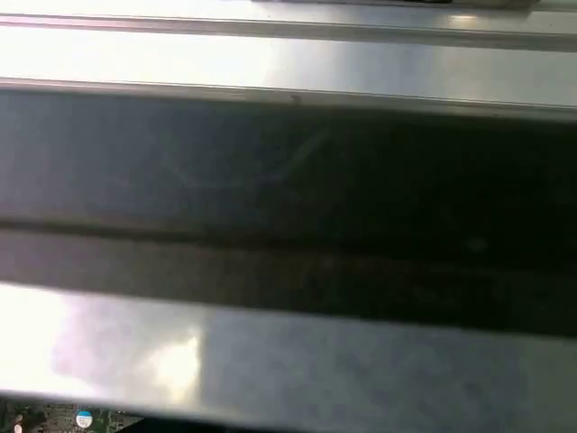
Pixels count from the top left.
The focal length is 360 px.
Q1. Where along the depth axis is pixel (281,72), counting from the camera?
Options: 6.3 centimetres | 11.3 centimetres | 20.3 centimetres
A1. 20.3 centimetres

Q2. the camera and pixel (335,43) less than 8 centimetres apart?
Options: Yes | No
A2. No

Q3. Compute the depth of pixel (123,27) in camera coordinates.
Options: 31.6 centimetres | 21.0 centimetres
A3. 21.0 centimetres

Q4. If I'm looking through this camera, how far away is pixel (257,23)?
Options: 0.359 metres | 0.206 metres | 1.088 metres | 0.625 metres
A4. 0.206 metres

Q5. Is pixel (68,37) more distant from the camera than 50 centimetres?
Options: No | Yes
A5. No

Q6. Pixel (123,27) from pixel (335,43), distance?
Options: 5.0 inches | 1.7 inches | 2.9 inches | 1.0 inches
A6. 5.0 inches

